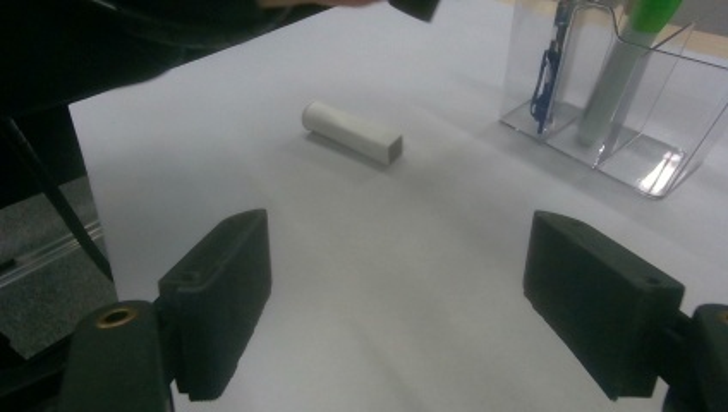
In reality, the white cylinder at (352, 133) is 2.5 centimetres wide.
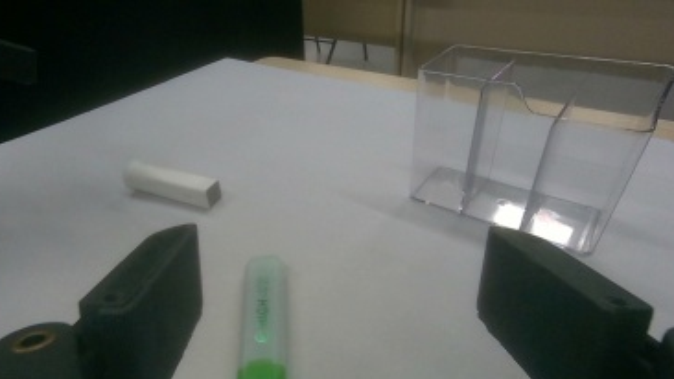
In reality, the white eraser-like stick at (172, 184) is 2.5 centimetres wide.
